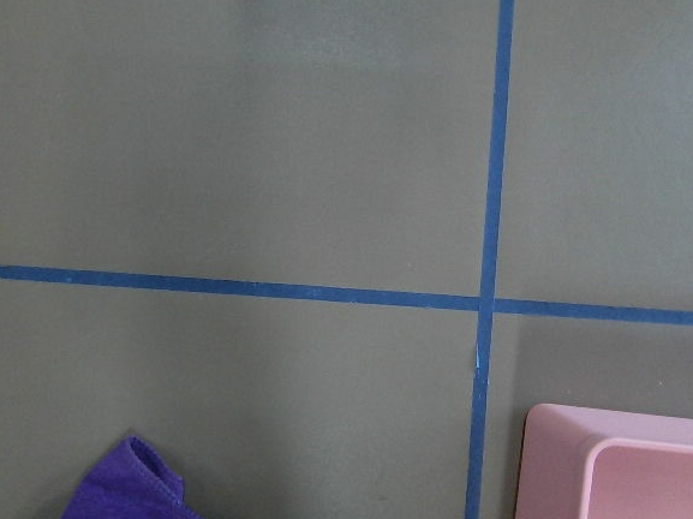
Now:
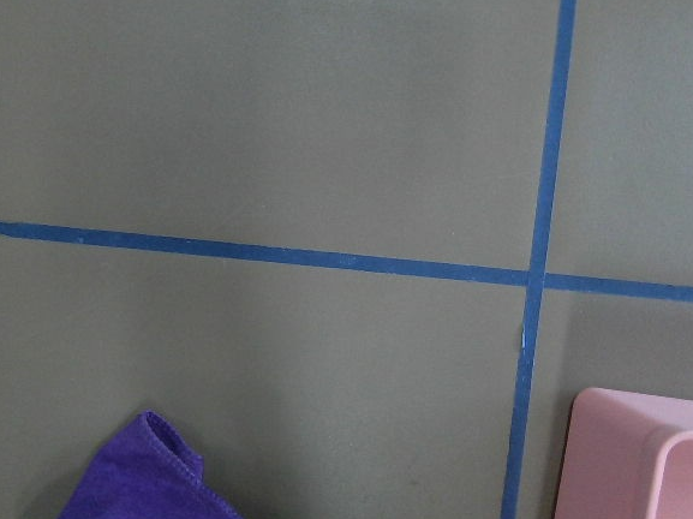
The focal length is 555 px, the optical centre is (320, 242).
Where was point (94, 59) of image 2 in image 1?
[80, 117]
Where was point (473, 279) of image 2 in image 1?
[429, 306]
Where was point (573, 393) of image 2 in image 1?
[525, 409]
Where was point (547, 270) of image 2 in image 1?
[496, 296]
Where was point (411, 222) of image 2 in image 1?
[370, 255]
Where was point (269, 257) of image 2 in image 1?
[242, 291]
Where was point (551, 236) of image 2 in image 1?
[499, 264]
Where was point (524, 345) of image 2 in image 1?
[478, 365]
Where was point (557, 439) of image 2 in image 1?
[513, 453]
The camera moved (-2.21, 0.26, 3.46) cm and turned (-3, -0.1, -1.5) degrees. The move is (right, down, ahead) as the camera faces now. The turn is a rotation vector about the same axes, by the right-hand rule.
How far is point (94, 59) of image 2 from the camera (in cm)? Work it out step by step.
Same point in image 1: (80, 117)
Lens distortion: small
Corrected for the turn = (80, 117) rotated by (3, 0.1, 1.5) degrees = (82, 80)
Parallax in y = 80 - 59 = 21 px
Pixels from centre = 80 - 242 = -162 px
Depth = (focal length * move down - pixels from centre * move ahead) / parallax = (555 * 0.26 - (-162) * 3.46) / 21 = (144.3 - (-560.52)) / 21 = 704.82 / 21 = 33.6 cm
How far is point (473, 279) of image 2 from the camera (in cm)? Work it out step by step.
Same point in image 1: (429, 306)
Lens distortion: small
Corrected for the turn = (429, 306) rotated by (3, 0.1, 1.5) degrees = (428, 280)
Parallax in x = 428 - 473 = -45 px
Pixels from centre = 428 - 320 = 108 px
Depth = (focal length * move right - pixels from centre * move ahead) / parallax = (555 * (-2.21) - 108 * 3.46) / (-45) = (-1226.55 - 373.68) / (-45) = -1600.23 / (-45) = 35.6 cm
